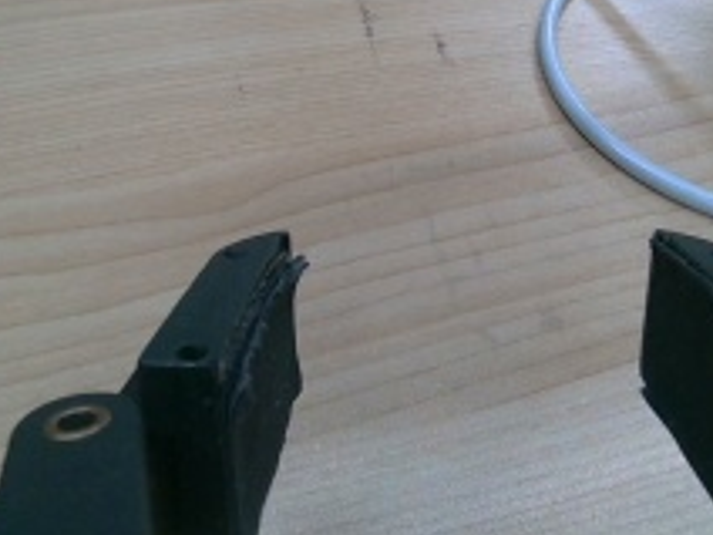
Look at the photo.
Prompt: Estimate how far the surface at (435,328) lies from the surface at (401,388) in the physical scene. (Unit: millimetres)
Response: 17 millimetres.

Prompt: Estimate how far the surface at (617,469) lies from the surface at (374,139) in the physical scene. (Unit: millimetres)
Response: 108 millimetres.

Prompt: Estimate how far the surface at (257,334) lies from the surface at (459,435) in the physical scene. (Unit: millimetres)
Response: 87 millimetres.

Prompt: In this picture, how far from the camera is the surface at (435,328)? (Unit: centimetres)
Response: 17.2 centimetres.

